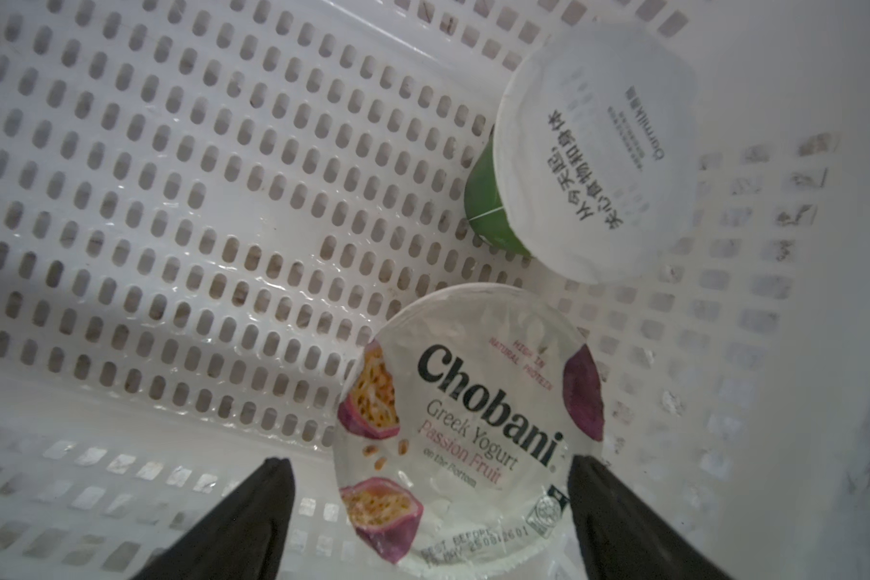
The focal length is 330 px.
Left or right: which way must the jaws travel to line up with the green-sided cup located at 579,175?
right
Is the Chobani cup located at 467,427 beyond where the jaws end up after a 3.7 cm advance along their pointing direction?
nope
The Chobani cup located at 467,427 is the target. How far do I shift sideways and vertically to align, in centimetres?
right by 1.1 cm / up by 0.2 cm
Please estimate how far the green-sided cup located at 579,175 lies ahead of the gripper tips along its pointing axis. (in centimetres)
3.6 cm
